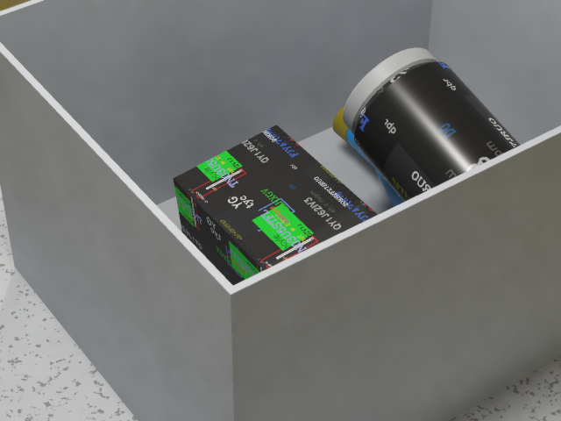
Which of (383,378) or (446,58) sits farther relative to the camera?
(446,58)

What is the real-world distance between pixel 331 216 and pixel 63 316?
0.20 meters

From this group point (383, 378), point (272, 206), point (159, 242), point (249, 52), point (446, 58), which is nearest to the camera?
point (159, 242)

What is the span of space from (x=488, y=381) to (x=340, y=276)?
21.9 centimetres

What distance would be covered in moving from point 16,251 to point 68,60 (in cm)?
15.7

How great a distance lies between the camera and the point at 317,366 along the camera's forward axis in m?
0.78

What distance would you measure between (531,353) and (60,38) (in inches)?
15.20

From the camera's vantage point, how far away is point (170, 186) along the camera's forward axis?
106.9cm

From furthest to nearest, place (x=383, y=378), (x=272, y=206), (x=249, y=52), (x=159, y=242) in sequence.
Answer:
(x=249, y=52)
(x=272, y=206)
(x=383, y=378)
(x=159, y=242)

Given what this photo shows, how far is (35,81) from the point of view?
2.722 ft

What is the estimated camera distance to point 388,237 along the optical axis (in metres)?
0.75

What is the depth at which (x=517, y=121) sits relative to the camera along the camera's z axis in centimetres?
109.9

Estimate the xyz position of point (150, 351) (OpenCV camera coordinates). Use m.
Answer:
(-0.080, 0.086, 0.836)

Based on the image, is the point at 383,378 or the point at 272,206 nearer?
the point at 383,378

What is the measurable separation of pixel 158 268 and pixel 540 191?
235 mm

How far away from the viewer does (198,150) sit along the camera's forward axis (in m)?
1.06

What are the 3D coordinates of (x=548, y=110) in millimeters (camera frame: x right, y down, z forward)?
(208, -78, 1061)

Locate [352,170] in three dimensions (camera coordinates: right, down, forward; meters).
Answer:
(0.059, -0.032, 1.104)

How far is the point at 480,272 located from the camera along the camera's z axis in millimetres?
831

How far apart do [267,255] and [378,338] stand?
0.502ft

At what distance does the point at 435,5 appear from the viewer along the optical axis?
1131 mm

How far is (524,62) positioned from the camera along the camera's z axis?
1.06 m

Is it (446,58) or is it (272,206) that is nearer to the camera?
(272,206)
